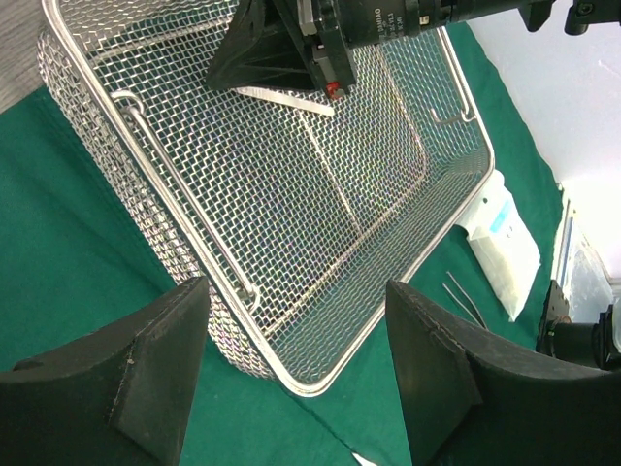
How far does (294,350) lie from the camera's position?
0.935 ft

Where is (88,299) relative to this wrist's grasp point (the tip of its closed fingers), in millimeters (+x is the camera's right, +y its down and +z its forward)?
(-117, 18, 79)

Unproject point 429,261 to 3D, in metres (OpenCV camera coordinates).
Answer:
(0.128, 0.031, 0.454)

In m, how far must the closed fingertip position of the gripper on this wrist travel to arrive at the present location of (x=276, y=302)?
0.170

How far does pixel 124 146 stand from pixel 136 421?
0.141 meters

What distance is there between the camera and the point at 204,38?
0.998 ft

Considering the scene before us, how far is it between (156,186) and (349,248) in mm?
210

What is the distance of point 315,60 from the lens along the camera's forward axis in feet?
0.749

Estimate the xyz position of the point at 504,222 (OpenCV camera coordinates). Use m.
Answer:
(0.230, -0.012, 0.502)

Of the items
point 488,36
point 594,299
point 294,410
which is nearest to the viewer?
point 294,410

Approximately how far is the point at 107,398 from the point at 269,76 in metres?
0.243

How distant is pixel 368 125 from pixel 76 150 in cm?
26.8

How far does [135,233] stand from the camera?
0.251 metres

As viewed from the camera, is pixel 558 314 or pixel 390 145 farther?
pixel 558 314

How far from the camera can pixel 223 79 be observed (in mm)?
281

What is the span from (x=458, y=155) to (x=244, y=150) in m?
0.266

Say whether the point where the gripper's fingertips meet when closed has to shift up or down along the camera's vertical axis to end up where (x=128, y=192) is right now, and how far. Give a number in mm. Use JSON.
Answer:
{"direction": "up", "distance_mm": 41}

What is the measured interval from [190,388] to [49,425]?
0.072 metres

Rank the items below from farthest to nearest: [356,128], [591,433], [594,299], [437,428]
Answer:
[594,299] → [356,128] → [437,428] → [591,433]

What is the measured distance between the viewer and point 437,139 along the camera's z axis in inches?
18.56

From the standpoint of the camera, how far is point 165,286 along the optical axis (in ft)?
0.845

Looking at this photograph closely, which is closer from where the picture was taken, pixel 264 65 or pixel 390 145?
pixel 264 65

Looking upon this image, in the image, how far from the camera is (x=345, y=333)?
282 millimetres

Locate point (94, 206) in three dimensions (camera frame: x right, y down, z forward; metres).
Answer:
(-0.124, -0.015, 0.238)

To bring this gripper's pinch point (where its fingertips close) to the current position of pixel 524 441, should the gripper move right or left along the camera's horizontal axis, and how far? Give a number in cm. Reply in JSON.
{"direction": "right", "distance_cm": 3.5}

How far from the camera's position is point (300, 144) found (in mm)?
352
